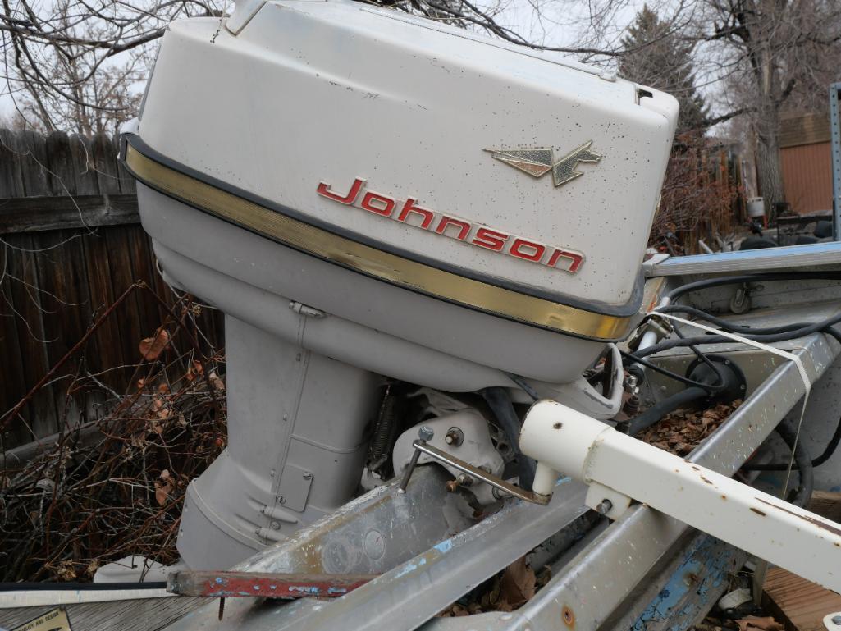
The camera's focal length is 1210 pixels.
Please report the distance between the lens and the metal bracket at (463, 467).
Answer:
About 1.37m from the camera.
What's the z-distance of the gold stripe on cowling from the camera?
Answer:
Around 1.38m.
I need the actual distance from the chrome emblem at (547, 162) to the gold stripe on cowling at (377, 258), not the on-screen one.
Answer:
About 0.22m apart.
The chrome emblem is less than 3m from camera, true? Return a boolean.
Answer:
True
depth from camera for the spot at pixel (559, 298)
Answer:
Roughly 1.38m.
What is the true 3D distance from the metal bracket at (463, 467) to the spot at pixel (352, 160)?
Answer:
Approximately 0.37m.
